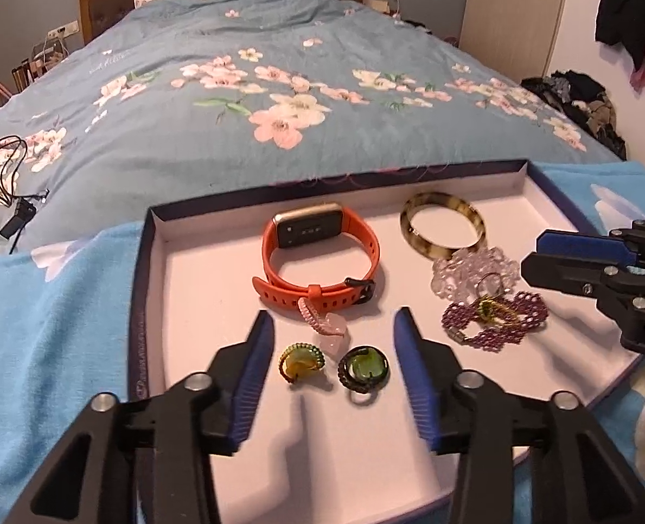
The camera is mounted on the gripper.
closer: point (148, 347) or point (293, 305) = Point (148, 347)
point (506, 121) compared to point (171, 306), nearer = Point (171, 306)
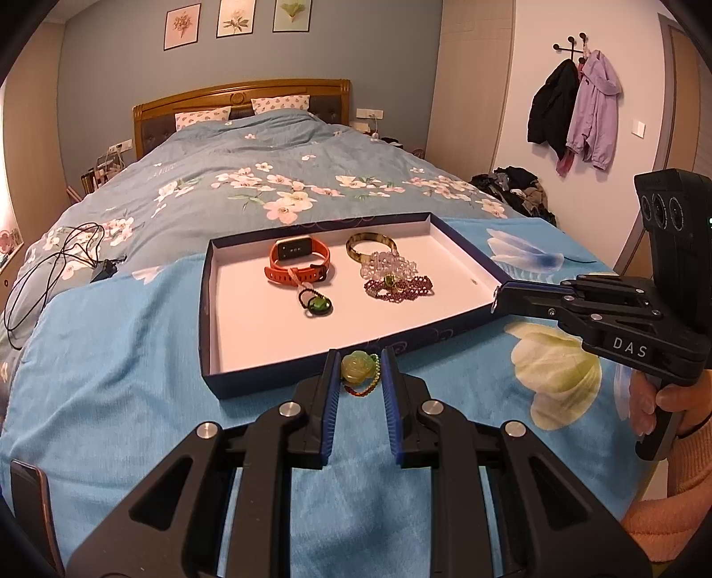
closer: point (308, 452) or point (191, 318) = Point (308, 452)
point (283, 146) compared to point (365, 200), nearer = Point (365, 200)
